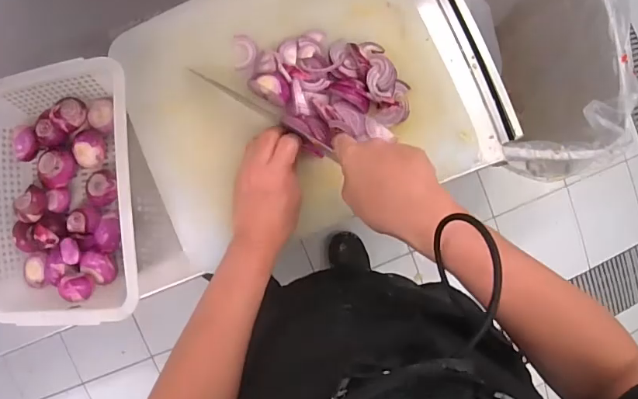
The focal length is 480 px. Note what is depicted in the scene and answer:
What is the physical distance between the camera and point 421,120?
0.571 metres

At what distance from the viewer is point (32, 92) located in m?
0.535

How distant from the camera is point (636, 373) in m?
0.296

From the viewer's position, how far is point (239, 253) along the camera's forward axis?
50.5cm

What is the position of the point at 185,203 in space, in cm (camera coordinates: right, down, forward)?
(-16.3, 0.3, 57.1)

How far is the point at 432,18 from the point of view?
608 mm

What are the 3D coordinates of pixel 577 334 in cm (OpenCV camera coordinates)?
(21.5, 10.1, 33.9)

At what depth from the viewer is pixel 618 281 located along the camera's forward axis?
140.8cm

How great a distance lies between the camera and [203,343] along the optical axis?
1.421ft

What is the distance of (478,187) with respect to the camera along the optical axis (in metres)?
1.413

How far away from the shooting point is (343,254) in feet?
4.404

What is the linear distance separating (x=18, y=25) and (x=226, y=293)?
0.530m

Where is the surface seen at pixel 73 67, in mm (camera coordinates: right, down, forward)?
(-282, -165, 497)
